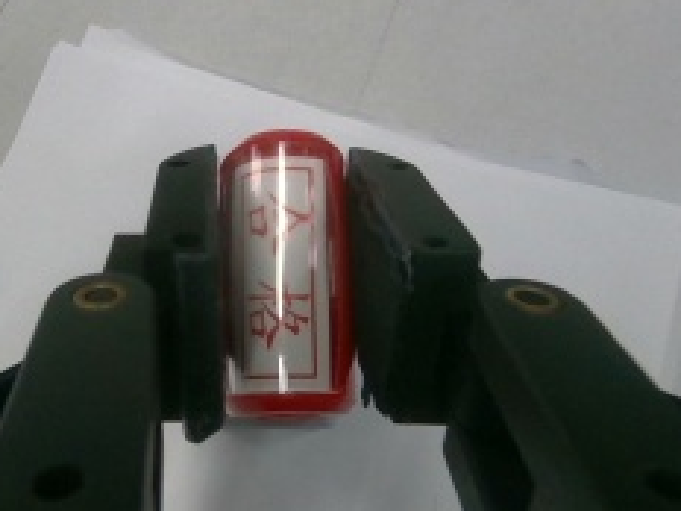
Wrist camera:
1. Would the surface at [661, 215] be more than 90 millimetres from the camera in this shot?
yes
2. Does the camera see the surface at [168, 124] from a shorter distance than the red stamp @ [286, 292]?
no
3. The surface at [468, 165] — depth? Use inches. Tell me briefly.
The distance from the camera to the surface at [468, 165] is 6 inches.
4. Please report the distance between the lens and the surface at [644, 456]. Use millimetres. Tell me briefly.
From where the picture was taken, the surface at [644, 456] is about 61 millimetres away.
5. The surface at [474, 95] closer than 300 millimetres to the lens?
yes
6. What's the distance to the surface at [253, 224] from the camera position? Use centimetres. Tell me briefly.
From the lens, the surface at [253, 224] is about 10 centimetres away.
